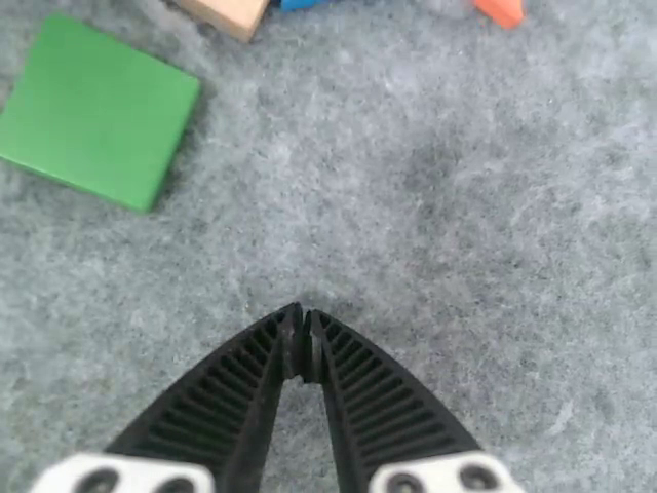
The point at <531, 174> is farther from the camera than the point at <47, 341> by 0.041 m.
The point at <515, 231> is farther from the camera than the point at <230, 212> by 0.028 m.
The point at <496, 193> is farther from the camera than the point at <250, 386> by 0.052 m.
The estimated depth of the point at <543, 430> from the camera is 0.158 m.
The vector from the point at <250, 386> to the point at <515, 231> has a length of 0.100 m.
